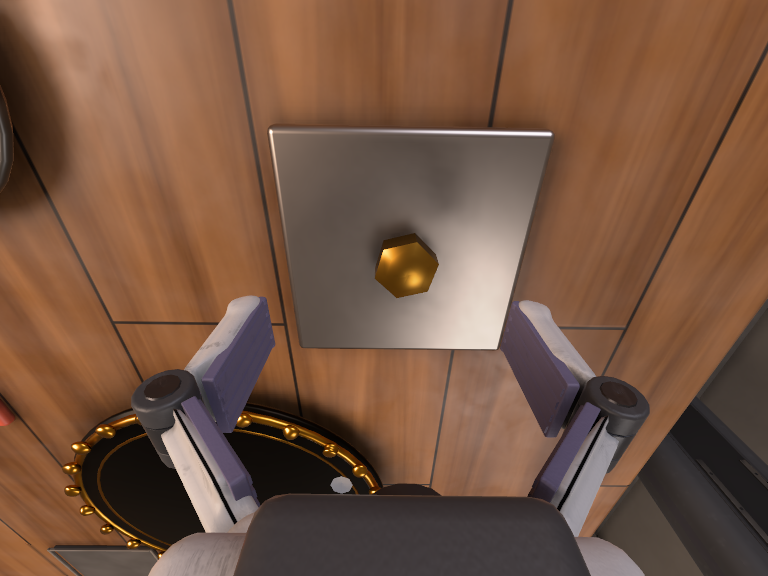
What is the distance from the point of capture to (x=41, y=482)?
1.085 ft

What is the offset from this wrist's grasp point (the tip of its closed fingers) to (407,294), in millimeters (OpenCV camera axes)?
(11, -10, 50)

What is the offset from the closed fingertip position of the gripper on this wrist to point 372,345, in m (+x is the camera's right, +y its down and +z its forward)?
(-0.010, 0.025, 0.087)

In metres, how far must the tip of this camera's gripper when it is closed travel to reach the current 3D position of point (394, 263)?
0.045

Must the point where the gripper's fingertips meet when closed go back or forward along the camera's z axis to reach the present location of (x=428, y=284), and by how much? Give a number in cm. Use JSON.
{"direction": "forward", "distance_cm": 4.6}

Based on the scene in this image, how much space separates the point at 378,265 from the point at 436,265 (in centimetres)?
3.1

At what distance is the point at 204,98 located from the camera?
158mm

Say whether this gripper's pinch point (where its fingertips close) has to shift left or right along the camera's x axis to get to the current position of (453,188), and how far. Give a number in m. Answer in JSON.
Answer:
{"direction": "right", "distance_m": 0.034}

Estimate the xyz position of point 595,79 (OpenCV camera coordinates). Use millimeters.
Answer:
(100, -98, 154)

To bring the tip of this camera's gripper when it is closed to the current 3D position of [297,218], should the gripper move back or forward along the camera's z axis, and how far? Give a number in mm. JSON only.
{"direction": "forward", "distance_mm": 41}

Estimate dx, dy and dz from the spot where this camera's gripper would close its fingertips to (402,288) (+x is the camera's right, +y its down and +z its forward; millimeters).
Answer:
(8, -14, 44)

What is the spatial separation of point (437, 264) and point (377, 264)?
33 mm

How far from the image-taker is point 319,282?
0.647 feet

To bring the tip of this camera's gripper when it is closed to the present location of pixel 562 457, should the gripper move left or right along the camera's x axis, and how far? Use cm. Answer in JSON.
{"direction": "right", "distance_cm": 3.8}

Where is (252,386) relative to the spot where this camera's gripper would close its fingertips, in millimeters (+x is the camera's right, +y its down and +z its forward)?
(-49, 21, -19)

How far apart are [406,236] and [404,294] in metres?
0.032

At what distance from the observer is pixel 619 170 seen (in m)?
0.176

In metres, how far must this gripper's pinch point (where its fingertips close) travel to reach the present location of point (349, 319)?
0.080

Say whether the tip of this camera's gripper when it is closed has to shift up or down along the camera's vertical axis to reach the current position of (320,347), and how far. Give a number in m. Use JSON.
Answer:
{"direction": "down", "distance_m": 0.027}

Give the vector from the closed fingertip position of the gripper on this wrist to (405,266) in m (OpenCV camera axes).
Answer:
(0.009, -0.025, 0.036)
